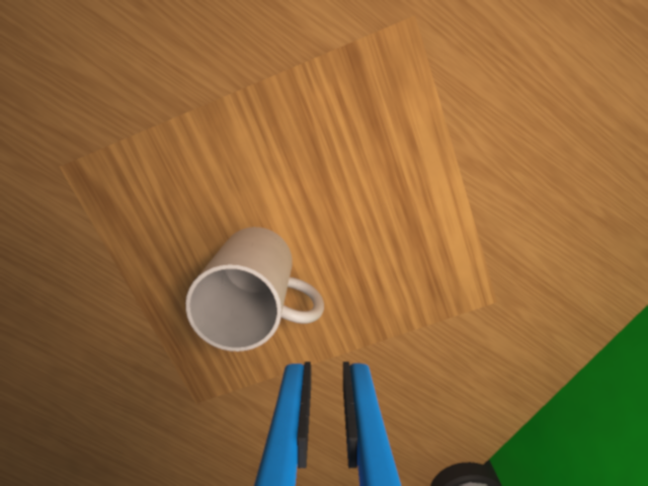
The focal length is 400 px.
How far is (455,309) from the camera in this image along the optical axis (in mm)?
431

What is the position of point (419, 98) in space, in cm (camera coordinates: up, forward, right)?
(13.3, 36.8, 8.8)

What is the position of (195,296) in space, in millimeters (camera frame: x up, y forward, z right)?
(-43, 323, -103)

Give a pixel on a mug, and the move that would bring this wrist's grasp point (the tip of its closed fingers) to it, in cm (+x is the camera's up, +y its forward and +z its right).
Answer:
(244, 297), offset (-1.4, 28.2, -8.2)

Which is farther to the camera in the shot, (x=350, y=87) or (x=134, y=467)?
(x=134, y=467)

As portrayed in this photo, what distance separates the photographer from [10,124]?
0.38m

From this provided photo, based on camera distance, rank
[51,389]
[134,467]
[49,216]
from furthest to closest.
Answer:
[134,467], [51,389], [49,216]

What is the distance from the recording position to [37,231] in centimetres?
40.8

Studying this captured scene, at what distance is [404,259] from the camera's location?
0.41 metres

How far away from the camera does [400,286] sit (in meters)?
0.42

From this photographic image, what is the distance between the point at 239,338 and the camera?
333mm

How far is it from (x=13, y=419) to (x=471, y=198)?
1.905ft

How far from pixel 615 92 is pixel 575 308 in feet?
0.72

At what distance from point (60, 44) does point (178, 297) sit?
0.26 m

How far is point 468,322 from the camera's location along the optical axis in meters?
0.44

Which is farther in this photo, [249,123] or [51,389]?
[51,389]

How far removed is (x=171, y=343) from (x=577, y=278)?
444mm

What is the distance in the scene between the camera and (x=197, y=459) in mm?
494
